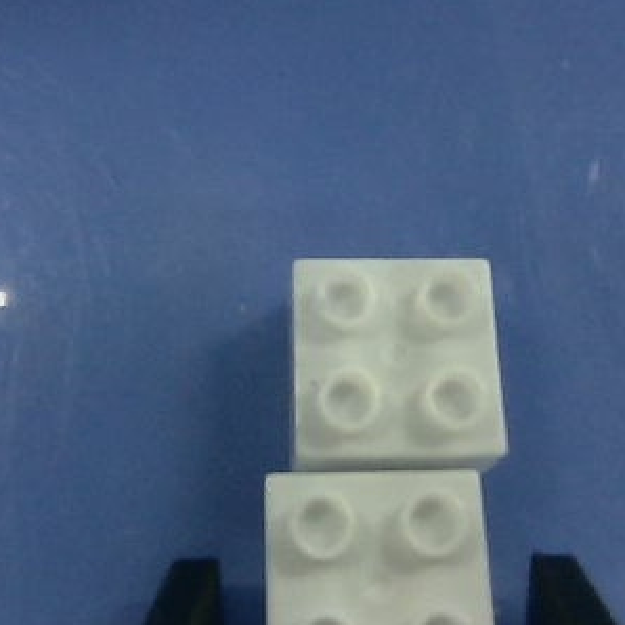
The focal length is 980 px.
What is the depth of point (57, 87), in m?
0.190
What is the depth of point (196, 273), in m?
0.176
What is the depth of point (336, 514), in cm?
14.0
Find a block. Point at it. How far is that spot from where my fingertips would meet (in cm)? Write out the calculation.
Where the fingertips would meet: at (367, 611), depth ≈ 16.0 cm
Block: at (378, 554), depth ≈ 13.9 cm
Ahead = object depth - fingertip depth = 13.9 - 16.0 = -2.1 cm
Right of the fingertips ≈ 0.0 cm
Down from the fingertips ≈ -1.6 cm
Total distance = sqrt(ahead^2 + right^2 + down^2) = sqrt((-2.1)^2 + 0.0^2 + (-1.6)^2) = 2.6 cm
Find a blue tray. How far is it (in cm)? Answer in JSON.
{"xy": [13, 55], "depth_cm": 19.2}
